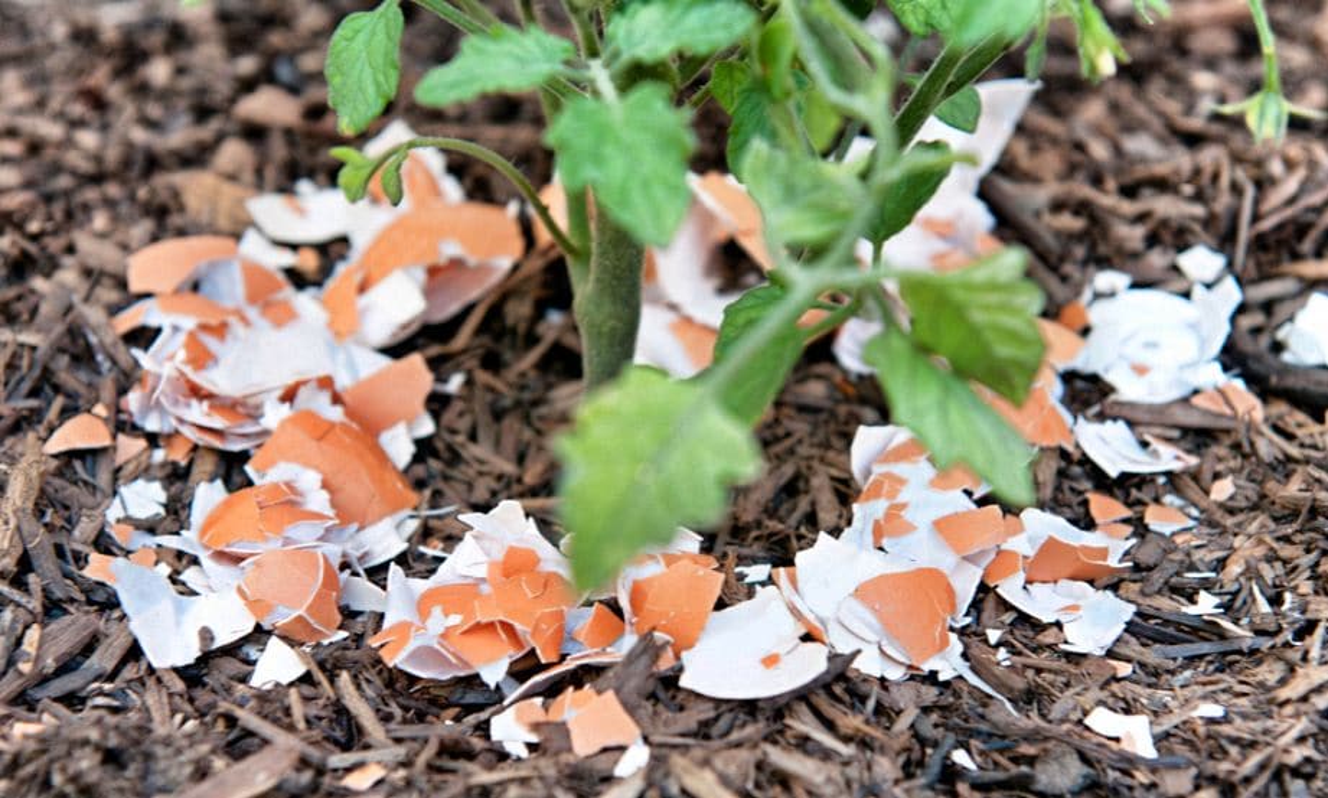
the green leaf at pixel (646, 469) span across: 3.2 cm
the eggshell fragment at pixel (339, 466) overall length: 4.0 cm
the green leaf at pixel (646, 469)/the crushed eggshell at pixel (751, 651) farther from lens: The crushed eggshell
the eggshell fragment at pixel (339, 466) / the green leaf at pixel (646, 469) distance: 17.3 cm
